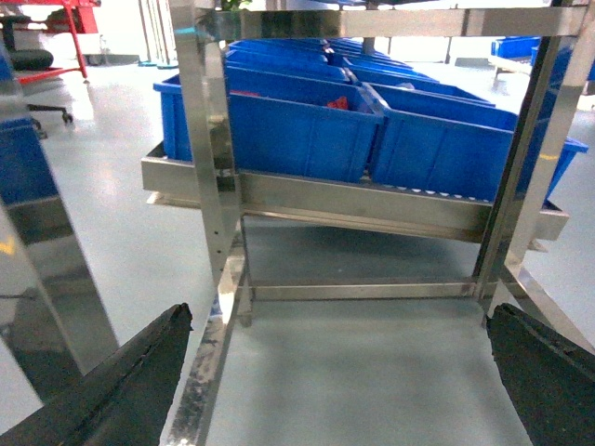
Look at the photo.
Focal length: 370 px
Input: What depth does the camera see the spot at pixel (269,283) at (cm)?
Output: around 92.6 cm
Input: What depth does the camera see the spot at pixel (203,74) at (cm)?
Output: around 59.1 cm
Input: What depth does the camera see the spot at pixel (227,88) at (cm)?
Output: around 61.8 cm
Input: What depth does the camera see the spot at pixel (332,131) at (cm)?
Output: around 80.6 cm
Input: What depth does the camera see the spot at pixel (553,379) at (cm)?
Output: around 7.6 cm
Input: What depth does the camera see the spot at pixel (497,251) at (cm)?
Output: around 79.6 cm
